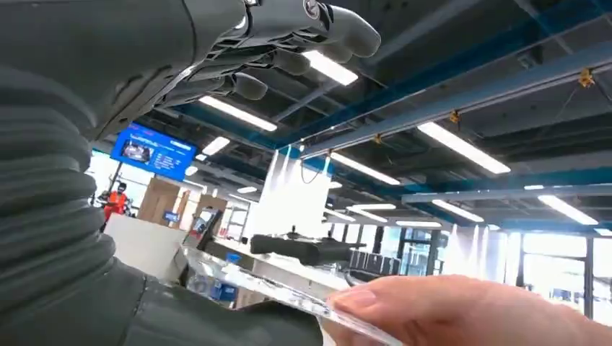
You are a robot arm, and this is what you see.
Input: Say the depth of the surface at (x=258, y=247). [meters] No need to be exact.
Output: 0.69 m
